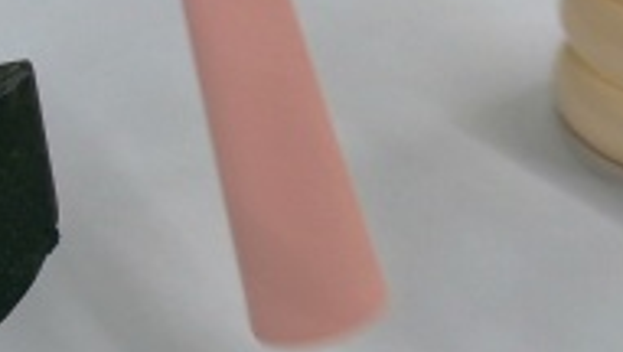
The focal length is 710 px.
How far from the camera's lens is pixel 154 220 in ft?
0.883

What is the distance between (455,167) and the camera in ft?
0.898

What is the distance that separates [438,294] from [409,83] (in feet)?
0.413

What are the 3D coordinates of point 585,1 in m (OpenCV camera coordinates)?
(0.098, -0.062, 0.243)

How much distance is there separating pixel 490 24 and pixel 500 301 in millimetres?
186

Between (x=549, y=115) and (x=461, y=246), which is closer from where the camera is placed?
(x=461, y=246)

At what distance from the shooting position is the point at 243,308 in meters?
0.232

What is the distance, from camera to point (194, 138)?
30.7cm

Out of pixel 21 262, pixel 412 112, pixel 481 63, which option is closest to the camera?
pixel 21 262

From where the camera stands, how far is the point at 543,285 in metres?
0.225

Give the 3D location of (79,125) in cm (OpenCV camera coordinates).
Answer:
(-10.3, -2.3, 32.3)

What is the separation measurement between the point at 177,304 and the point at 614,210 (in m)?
0.152

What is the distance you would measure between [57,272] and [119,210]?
0.033m

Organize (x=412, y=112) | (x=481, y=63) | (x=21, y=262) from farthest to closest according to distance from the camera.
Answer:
(x=481, y=63) → (x=412, y=112) → (x=21, y=262)

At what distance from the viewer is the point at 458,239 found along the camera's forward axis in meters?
0.244

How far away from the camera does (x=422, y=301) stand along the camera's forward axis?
0.225m

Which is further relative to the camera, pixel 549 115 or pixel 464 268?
pixel 549 115

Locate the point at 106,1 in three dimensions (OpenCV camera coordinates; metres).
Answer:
(-0.123, -0.106, 0.426)

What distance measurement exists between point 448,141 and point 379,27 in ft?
0.345

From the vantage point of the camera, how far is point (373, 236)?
249mm

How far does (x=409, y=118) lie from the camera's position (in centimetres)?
30.2

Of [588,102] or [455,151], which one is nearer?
[588,102]

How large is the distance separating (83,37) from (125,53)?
1.47 inches
